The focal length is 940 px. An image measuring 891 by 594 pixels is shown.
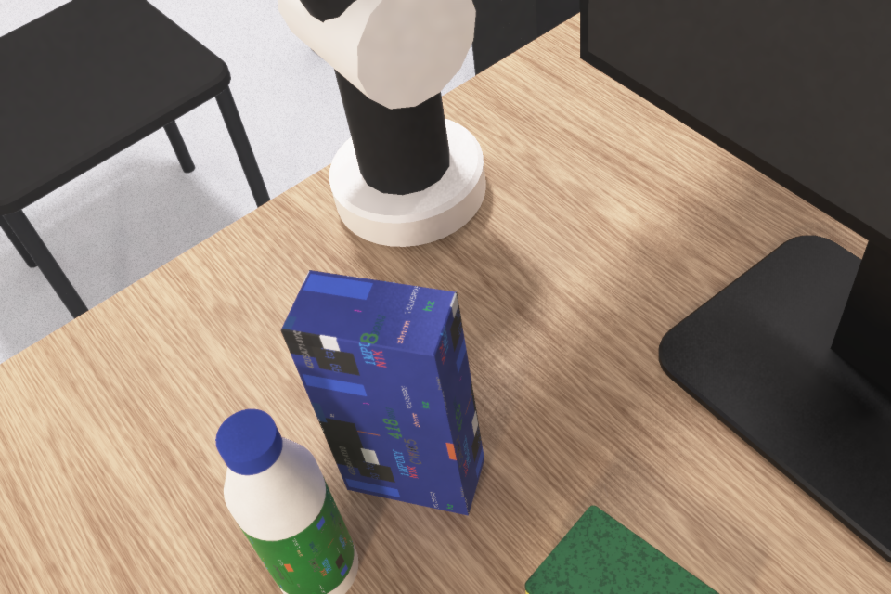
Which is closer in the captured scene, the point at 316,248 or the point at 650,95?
the point at 650,95

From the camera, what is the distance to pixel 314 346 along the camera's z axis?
0.478 meters

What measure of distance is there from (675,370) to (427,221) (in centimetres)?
21.7

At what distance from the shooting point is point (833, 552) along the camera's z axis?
0.549 metres

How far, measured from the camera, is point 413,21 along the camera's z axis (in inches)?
23.52

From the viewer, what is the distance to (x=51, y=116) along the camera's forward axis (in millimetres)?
1499

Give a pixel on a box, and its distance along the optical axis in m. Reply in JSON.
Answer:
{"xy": [390, 387], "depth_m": 0.489}

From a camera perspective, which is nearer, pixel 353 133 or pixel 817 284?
pixel 817 284

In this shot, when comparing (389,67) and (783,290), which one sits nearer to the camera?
(389,67)

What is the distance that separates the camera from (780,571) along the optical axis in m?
0.546

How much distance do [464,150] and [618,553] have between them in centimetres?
35.0

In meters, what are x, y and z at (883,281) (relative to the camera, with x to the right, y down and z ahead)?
(0.257, -0.009, 0.550)

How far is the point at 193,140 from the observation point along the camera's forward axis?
214.0 centimetres

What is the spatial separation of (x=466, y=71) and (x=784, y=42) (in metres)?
1.736

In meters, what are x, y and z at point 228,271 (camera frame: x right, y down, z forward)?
(-0.172, -0.020, 0.744)

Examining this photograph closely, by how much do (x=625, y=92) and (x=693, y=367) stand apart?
0.985 ft

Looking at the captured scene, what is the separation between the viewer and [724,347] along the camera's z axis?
24.99 inches

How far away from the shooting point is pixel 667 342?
64.3 cm
